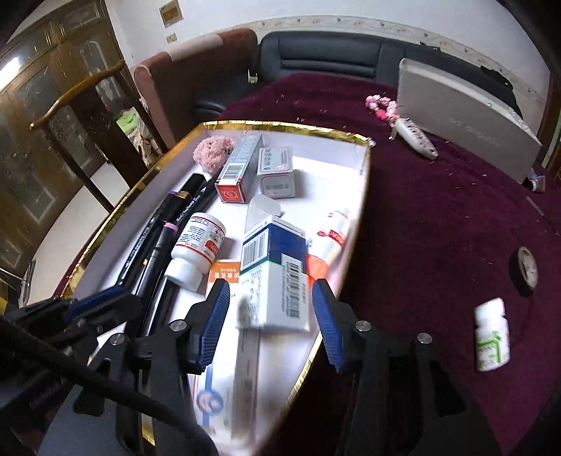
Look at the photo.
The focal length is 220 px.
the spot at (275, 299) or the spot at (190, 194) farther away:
The spot at (190, 194).
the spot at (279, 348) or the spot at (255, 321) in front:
The spot at (255, 321).
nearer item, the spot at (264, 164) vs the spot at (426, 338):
The spot at (426, 338).
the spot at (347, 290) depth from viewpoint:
159 mm.
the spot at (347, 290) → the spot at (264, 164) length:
136 mm.
